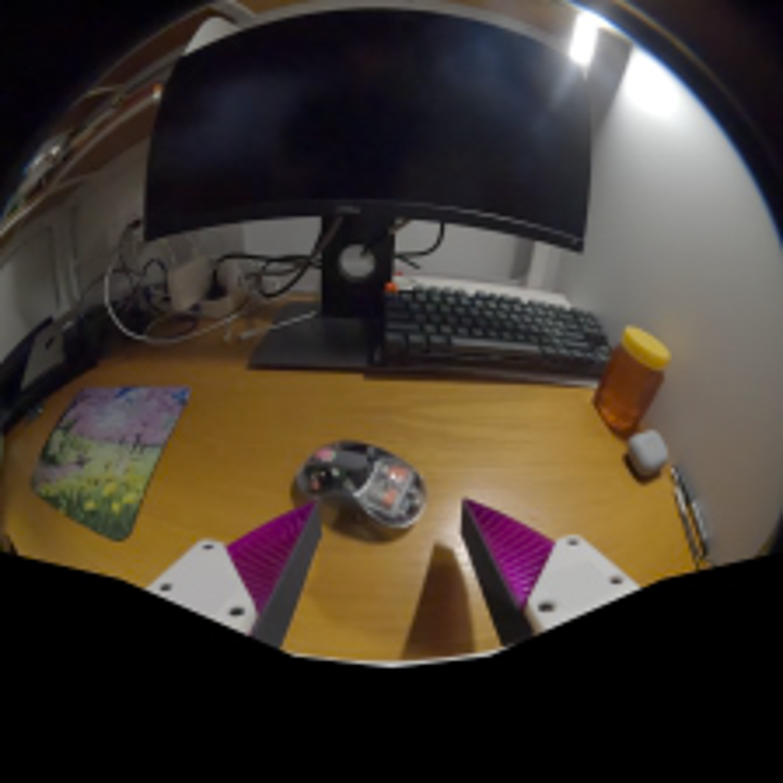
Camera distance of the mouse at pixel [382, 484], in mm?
208mm

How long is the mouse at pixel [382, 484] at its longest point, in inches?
3.7in

